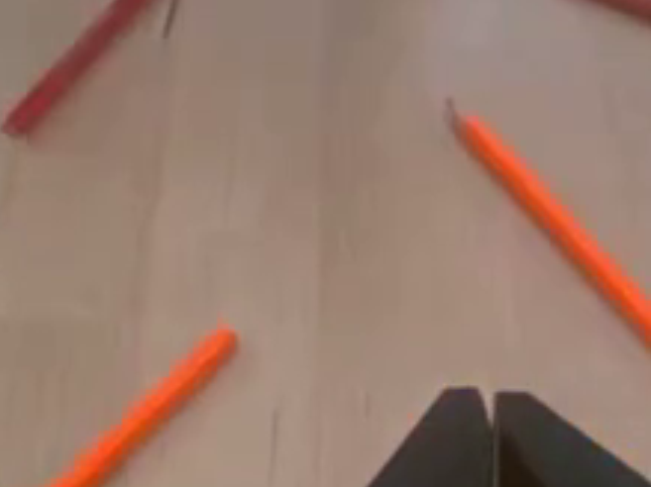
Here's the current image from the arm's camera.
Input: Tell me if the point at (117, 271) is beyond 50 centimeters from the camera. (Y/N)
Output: N
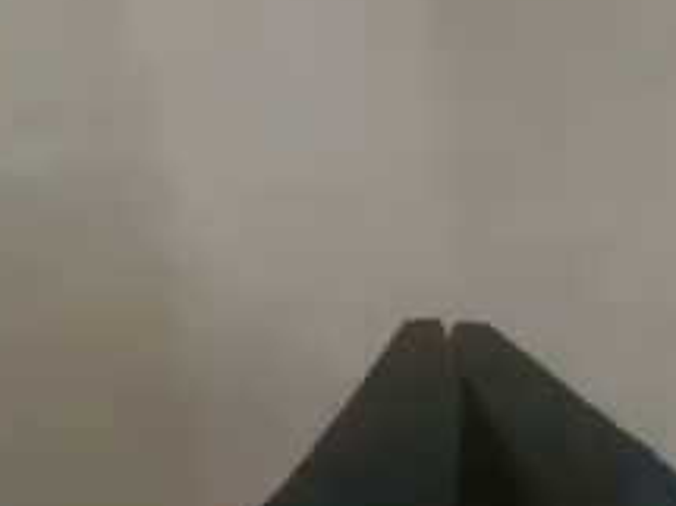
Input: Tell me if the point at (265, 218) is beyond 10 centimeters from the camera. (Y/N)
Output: Y
